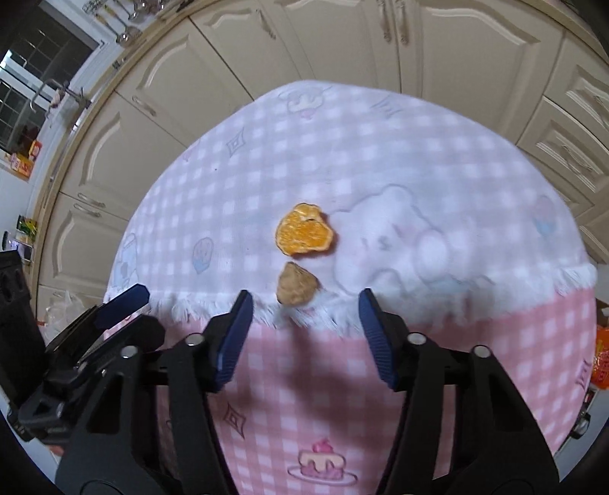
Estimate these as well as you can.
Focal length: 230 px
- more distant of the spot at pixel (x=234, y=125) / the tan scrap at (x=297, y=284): the spot at pixel (x=234, y=125)
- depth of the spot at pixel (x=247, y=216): 7.2 inches
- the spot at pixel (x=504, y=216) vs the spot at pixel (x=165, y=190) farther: the spot at pixel (x=165, y=190)
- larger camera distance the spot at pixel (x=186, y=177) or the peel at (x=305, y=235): the spot at pixel (x=186, y=177)
